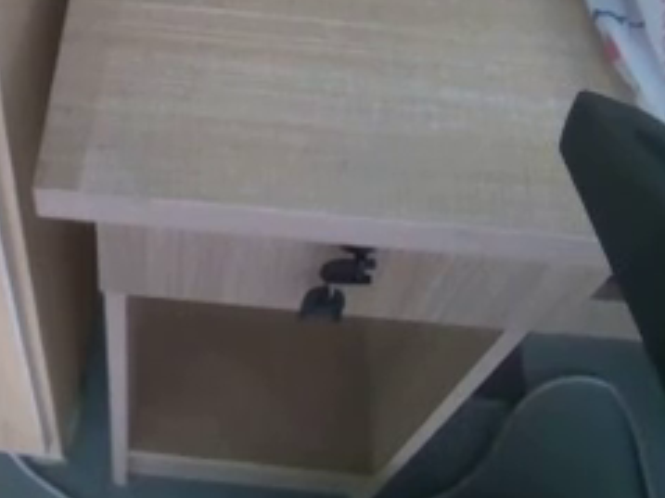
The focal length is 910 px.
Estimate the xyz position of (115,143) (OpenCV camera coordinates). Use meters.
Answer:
(-0.111, -0.053, 0.465)

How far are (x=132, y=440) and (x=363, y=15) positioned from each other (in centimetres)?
59.3

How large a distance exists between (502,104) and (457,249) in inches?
3.45

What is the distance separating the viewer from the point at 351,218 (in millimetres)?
476

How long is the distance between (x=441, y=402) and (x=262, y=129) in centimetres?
39.0

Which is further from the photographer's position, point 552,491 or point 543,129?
point 552,491

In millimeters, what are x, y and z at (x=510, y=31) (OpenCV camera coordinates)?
(98, -124, 559)

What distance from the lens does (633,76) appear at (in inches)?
20.64

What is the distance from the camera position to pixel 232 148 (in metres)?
0.479

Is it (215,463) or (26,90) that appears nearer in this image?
(26,90)

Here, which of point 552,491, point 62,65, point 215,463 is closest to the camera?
point 62,65

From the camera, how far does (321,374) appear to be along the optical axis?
106.4 cm

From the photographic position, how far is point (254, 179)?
0.472 meters

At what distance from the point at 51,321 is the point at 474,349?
13.18 inches

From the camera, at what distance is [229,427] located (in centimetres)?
101.4

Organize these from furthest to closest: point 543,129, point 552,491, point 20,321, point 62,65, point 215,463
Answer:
point 552,491, point 215,463, point 20,321, point 543,129, point 62,65

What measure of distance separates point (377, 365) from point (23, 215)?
1.754 feet

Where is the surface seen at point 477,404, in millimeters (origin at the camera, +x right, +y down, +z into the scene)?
(162, 186, 1211)

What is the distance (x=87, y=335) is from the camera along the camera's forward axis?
3.384 feet

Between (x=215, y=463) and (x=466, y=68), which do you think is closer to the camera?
(x=466, y=68)

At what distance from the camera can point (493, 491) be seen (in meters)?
1.162

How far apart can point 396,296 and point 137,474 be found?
59.5 cm

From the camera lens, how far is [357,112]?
50.7 cm
